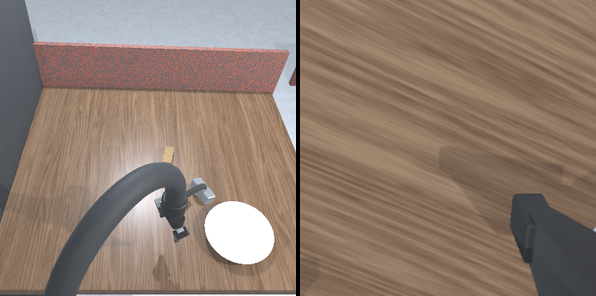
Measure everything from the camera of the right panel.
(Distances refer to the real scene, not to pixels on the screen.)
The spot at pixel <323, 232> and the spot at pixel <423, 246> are 4.9cm apart.
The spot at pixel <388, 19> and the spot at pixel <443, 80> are 3.6cm apart.
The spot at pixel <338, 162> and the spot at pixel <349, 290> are 7.3cm apart.
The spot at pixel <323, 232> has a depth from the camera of 22.2cm.
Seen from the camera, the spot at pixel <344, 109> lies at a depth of 19.4cm.
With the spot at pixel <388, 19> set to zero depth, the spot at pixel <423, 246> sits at 5.4cm.
